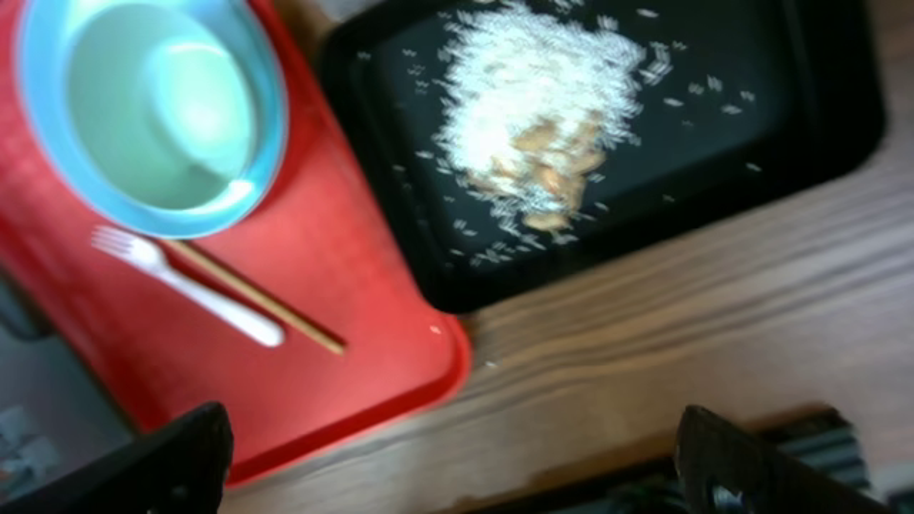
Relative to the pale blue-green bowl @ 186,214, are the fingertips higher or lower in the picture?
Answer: Lower
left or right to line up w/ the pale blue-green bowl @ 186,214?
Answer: Left
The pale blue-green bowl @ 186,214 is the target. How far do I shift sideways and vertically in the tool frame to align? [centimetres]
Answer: 19.2 cm to the left, 3.9 cm down
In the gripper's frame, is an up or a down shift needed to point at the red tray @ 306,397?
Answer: Down
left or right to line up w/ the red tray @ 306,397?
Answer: Left
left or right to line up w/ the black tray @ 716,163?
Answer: Right
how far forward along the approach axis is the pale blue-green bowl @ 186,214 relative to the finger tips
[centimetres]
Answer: 23.8 cm
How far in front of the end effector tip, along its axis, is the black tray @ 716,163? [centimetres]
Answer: 21.5 cm
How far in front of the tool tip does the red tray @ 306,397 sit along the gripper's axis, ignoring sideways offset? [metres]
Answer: 0.228 m
